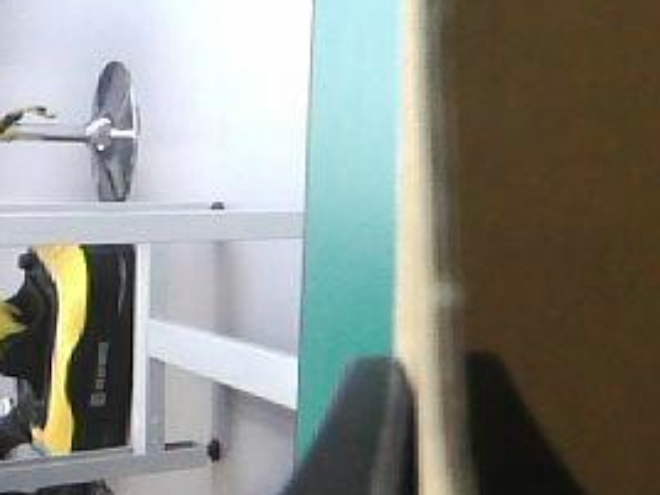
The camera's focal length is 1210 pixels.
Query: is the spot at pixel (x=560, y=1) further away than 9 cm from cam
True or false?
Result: True.
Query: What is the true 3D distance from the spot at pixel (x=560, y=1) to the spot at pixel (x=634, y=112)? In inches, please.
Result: 0.7 in.
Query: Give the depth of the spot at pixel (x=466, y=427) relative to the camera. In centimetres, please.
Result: 10.0 cm.
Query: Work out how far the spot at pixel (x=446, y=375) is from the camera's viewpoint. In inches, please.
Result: 4.2 in.
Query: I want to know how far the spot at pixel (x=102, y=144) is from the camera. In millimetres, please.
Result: 3217 mm.
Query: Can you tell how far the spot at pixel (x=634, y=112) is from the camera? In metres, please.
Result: 0.149 m.
